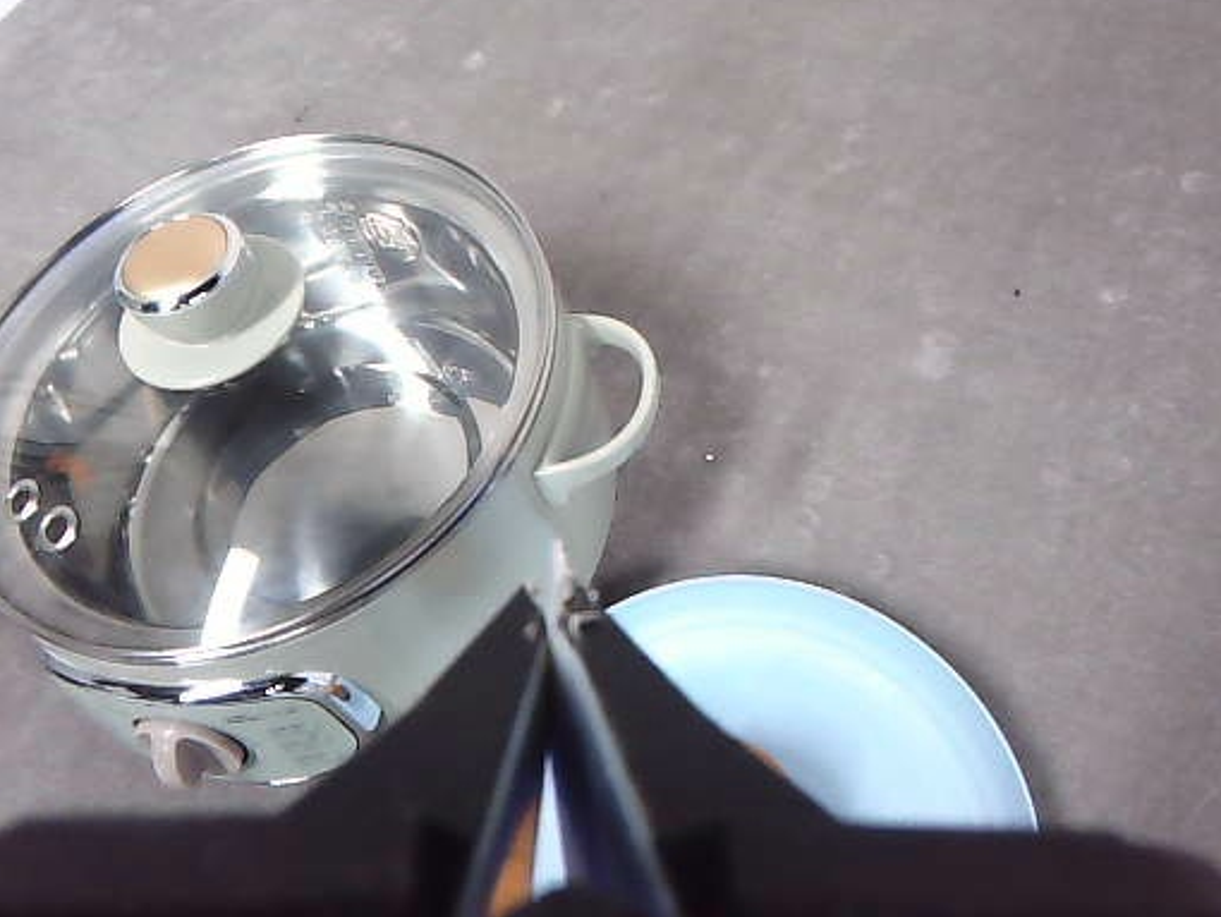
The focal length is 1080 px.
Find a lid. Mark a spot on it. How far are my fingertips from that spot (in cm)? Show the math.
Where the fingertips would meet: pixel (551, 609), depth ≈ 13.4 cm
Lid: pixel (211, 310), depth ≈ 35.5 cm
Forward = object depth − fingertip depth = 35.5 − 13.4 = 22.1 cm
Right of the fingertips ≈ -11.2 cm
Down from the fingertips ≈ -5.6 cm
Total distance = √(forward² + right² + down²) = √(22.1² + (-11.2)² + (-5.6)²) = 25.4 cm
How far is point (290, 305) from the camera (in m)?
0.374
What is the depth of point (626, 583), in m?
0.473
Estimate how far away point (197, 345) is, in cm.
36.2
